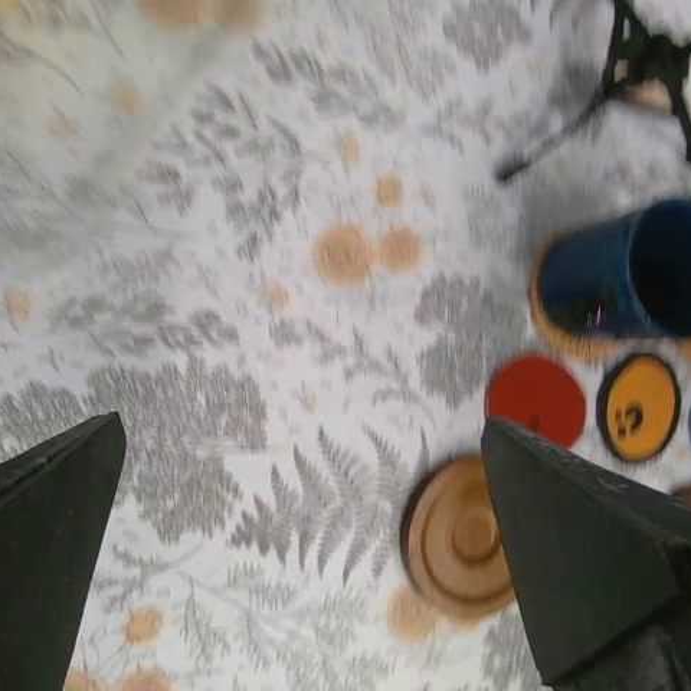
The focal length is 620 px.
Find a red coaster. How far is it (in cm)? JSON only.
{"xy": [533, 396], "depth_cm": 44.0}
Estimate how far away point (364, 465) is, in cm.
39.7
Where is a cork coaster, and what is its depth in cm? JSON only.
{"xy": [452, 553], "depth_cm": 40.9}
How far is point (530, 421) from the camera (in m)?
0.44
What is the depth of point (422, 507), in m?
0.40
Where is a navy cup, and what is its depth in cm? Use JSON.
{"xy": [651, 245], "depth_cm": 42.0}
